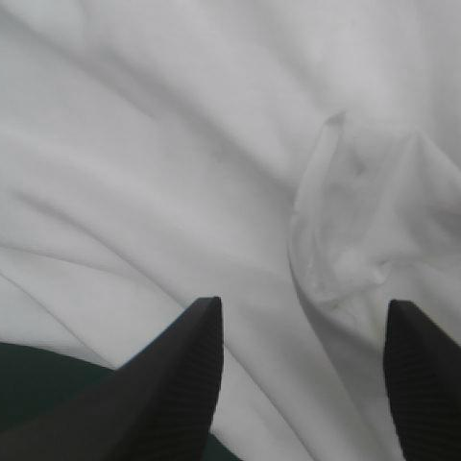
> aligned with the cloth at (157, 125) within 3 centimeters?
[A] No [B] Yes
A
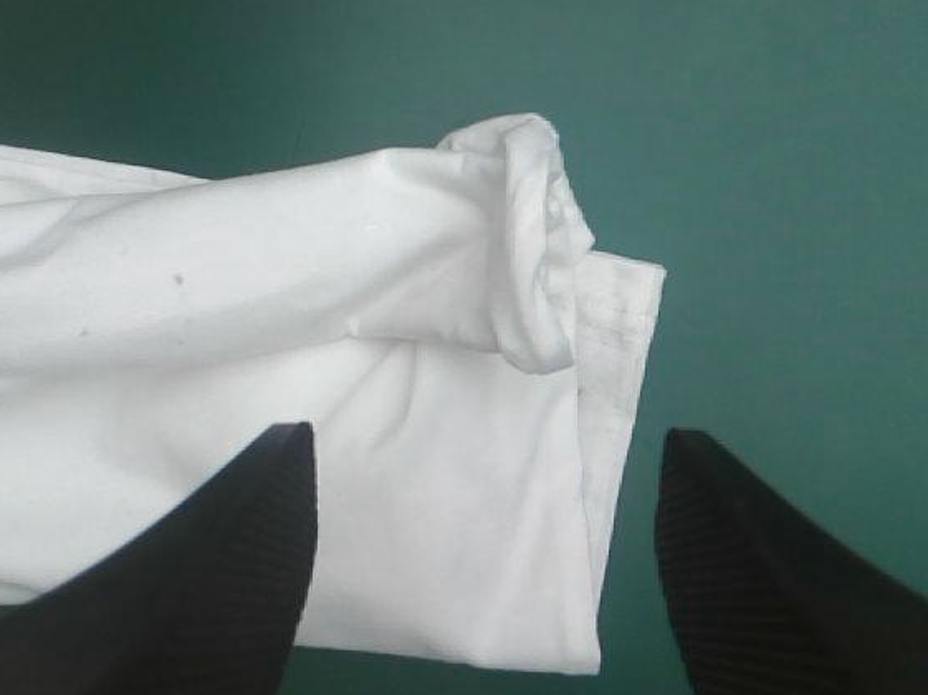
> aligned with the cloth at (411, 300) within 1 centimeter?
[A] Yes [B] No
B
